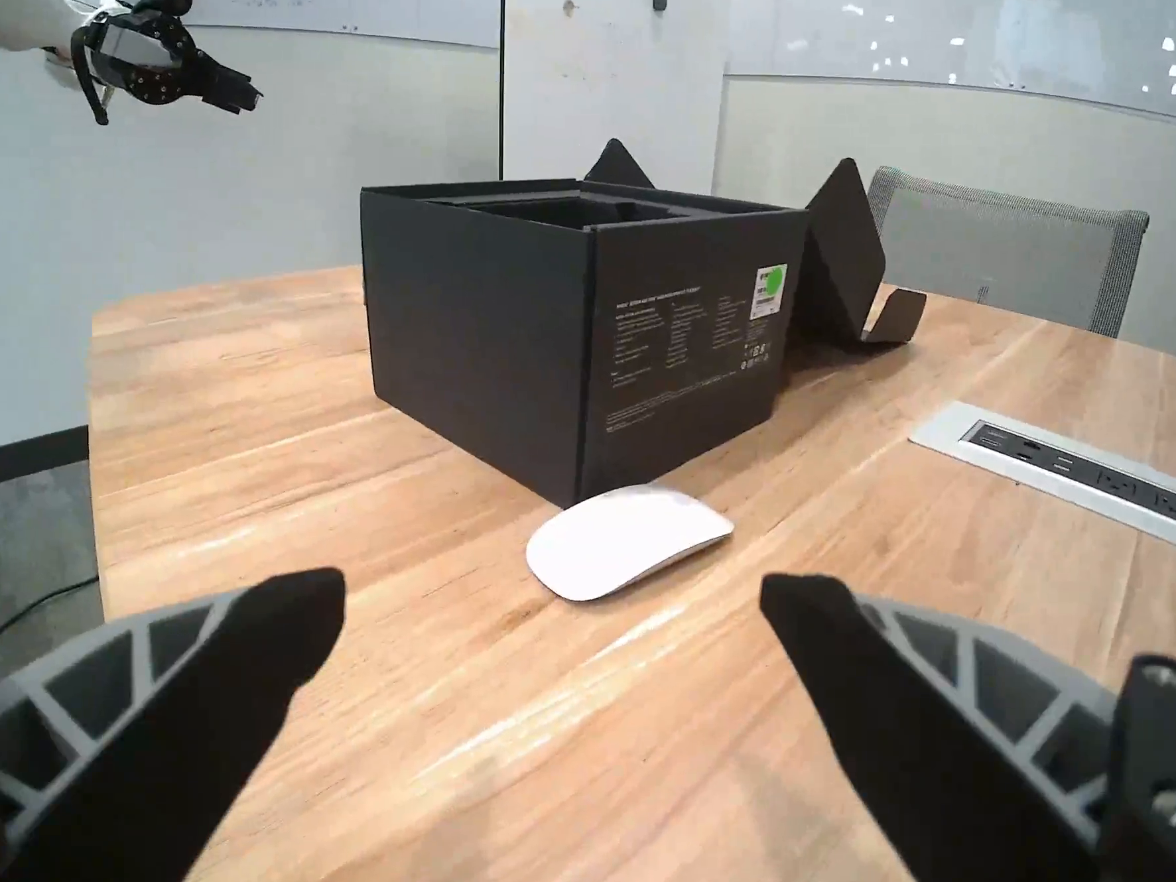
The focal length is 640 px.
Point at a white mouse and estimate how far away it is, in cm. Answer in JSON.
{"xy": [615, 538], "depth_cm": 30.7}
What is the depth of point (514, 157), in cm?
218.9
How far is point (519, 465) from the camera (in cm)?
37.7
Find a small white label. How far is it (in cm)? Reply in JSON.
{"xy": [768, 282], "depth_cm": 40.9}
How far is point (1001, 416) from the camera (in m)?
0.503
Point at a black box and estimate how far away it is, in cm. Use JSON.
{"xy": [586, 332], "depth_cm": 30.7}
